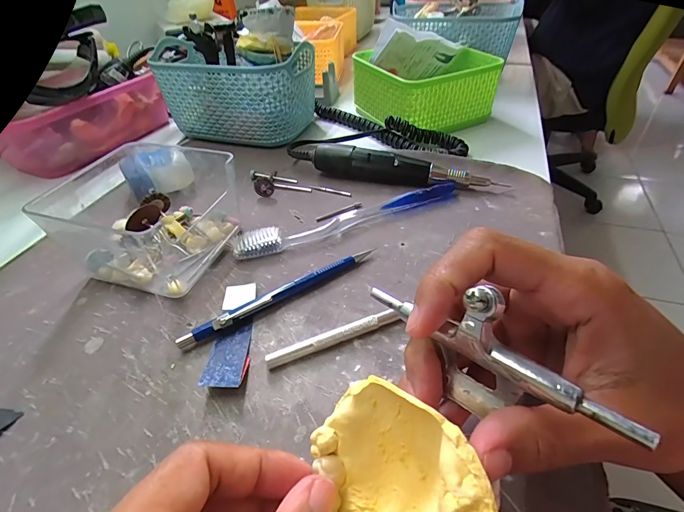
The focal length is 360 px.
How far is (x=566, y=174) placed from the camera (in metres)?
1.699

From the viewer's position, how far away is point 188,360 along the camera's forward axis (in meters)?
0.206

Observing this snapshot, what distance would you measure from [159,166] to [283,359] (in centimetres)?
21.7

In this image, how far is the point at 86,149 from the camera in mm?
387

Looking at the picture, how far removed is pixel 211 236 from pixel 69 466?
156 mm

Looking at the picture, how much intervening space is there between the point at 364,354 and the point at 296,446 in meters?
0.059

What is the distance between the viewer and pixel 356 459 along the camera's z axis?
13.6cm

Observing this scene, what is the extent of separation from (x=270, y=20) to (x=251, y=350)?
1.073 feet

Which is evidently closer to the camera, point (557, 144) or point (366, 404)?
point (366, 404)

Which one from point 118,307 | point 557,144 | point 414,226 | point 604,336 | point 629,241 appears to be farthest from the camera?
point 557,144

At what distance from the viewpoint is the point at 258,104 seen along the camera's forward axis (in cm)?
35.8

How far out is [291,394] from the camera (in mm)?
188

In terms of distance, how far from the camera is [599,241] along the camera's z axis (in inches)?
60.03

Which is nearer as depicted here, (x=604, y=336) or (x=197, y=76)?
(x=604, y=336)

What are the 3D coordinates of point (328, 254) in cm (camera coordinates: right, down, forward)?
(-1.0, -0.1, 26.5)

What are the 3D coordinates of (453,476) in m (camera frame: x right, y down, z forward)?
(0.033, 0.065, 0.106)

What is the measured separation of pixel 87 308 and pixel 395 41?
0.400m

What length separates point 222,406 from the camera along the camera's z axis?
0.184 m

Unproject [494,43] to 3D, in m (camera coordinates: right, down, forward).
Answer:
(0.205, -0.286, 0.487)

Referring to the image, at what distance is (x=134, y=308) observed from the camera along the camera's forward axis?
236 mm

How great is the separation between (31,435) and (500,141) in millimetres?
454

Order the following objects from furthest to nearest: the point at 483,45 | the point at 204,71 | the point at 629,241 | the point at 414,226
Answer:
1. the point at 629,241
2. the point at 483,45
3. the point at 204,71
4. the point at 414,226

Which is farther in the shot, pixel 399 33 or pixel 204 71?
pixel 399 33
